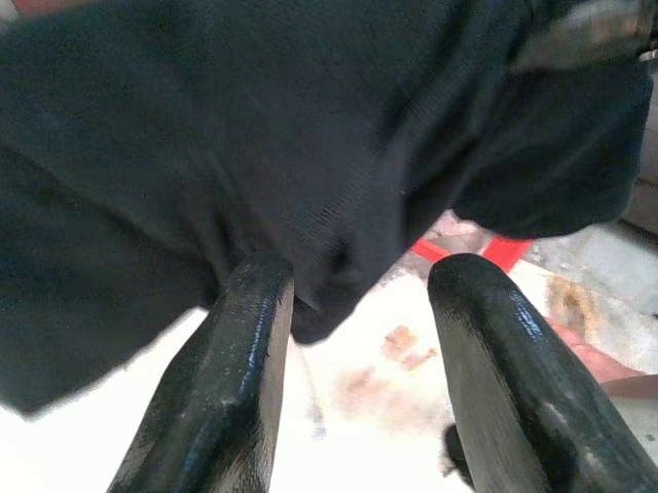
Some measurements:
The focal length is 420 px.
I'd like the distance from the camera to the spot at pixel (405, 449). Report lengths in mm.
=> 746 mm
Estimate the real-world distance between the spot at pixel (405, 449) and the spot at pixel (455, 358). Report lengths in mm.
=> 758 mm
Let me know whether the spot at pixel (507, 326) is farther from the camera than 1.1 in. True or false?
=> True
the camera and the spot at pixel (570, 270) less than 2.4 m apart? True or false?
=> True
